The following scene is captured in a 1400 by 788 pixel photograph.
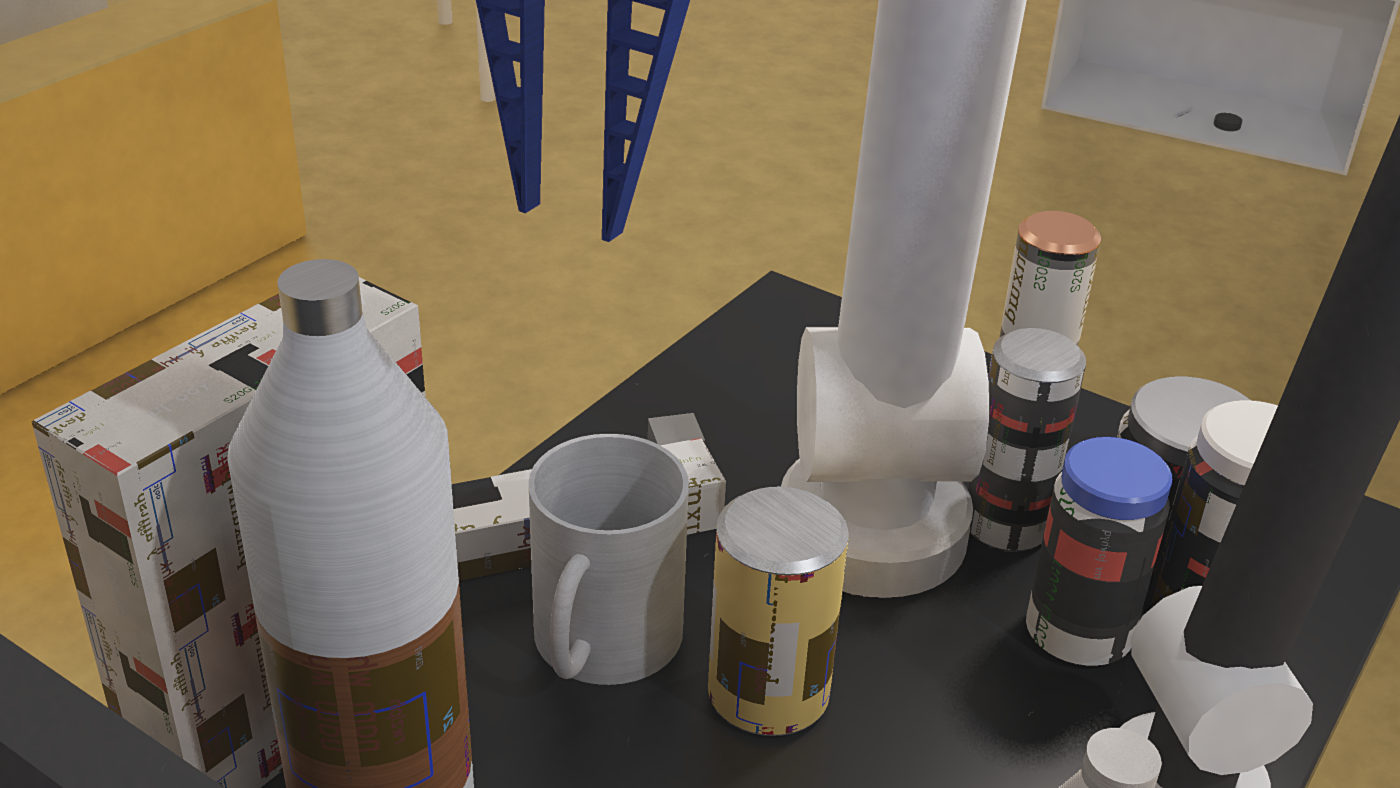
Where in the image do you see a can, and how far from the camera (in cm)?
(775,609), 76.0 cm

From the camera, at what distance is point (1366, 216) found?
1.937 ft

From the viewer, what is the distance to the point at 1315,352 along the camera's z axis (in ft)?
2.036

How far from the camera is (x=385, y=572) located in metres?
0.620

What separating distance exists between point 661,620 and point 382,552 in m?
0.250

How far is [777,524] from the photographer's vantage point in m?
0.770

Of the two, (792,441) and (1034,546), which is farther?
(792,441)

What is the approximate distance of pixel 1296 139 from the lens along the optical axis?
2.822m

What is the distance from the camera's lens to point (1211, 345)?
2.259m

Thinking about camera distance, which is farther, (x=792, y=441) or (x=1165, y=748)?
(x=792, y=441)

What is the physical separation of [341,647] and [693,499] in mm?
331

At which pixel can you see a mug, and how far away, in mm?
(608, 566), 793 mm

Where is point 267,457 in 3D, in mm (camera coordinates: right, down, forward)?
(-167, 25, 597)

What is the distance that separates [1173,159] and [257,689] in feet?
7.665

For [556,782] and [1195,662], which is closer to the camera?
[1195,662]

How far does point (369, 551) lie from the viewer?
61.0cm

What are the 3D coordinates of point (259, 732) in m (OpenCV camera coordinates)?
(-0.216, 0.166, 0.759)

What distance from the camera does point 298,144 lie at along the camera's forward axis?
2680mm

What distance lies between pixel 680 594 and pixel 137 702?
0.924 ft
